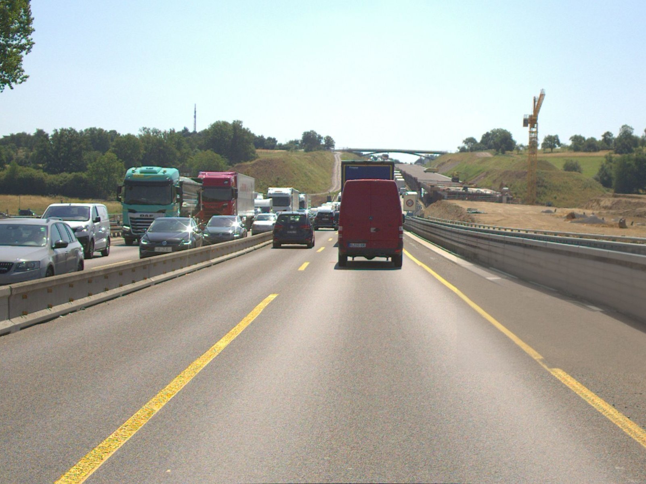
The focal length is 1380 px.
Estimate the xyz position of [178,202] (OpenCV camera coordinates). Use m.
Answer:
(-6.77, -1.83, 64.97)

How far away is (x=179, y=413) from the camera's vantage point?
1079cm

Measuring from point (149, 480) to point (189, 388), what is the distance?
422 centimetres

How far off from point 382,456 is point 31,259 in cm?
1564

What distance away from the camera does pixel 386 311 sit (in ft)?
72.9

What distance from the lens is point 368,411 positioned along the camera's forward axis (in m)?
11.0

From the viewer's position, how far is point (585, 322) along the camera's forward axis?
793 inches

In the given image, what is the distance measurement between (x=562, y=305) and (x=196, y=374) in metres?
11.0

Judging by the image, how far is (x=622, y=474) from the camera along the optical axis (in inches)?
332

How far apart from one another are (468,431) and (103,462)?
281 cm

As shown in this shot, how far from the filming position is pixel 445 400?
11.8m

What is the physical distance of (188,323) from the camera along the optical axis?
64.1 ft

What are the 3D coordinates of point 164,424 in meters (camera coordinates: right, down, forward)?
(-1.17, 1.34, 10.24)

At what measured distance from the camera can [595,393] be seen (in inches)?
485

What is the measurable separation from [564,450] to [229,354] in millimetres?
6554

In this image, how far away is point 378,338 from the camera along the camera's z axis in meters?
17.5

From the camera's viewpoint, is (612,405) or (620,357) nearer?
(612,405)

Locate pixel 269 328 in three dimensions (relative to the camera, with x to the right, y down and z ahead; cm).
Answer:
(-72, 117, 1879)

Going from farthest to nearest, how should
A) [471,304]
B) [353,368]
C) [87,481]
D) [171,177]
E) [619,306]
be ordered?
1. [171,177]
2. [471,304]
3. [619,306]
4. [353,368]
5. [87,481]

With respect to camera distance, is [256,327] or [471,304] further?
[471,304]

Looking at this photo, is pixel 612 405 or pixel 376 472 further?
pixel 612 405

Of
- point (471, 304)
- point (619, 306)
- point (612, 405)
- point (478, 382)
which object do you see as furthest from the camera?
point (471, 304)

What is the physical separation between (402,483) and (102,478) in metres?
1.76
